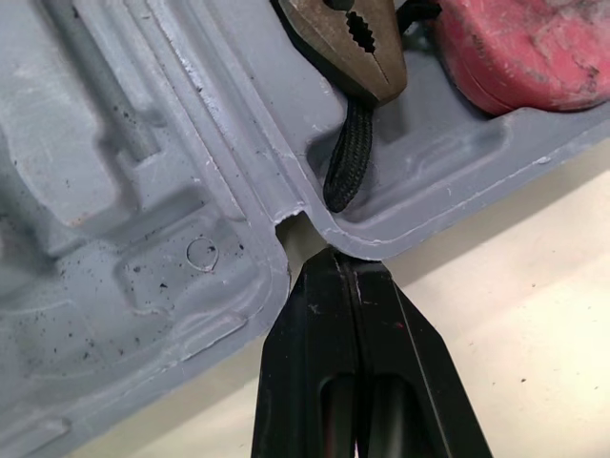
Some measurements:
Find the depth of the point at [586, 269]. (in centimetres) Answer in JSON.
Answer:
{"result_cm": 10.7}
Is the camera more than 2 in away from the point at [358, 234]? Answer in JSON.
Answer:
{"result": true}
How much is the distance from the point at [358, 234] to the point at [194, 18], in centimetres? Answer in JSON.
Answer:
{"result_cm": 5.9}
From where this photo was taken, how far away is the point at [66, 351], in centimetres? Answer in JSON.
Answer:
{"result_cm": 9.1}
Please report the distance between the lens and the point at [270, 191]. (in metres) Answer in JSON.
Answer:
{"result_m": 0.081}
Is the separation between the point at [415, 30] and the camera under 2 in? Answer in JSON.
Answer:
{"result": false}
